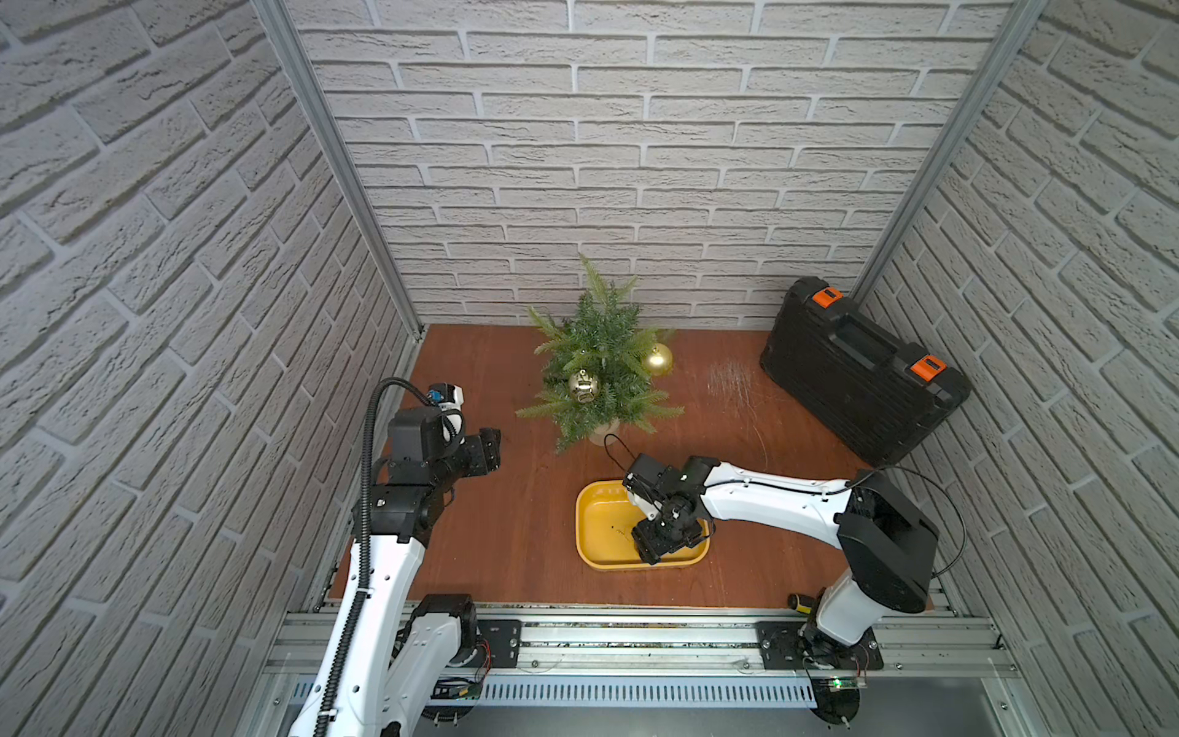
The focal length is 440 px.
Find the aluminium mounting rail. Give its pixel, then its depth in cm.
(984, 644), 78.7 cm
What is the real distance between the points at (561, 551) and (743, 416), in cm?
51.6
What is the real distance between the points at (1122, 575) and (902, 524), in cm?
37.1
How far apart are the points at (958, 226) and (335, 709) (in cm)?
117.6
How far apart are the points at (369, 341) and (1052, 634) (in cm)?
136.9
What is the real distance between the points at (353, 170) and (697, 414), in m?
0.91
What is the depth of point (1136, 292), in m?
0.56
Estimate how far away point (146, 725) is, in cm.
54.2
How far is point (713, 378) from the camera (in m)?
1.13
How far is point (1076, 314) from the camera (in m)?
0.63
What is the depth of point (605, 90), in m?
0.81
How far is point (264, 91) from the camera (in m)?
0.71
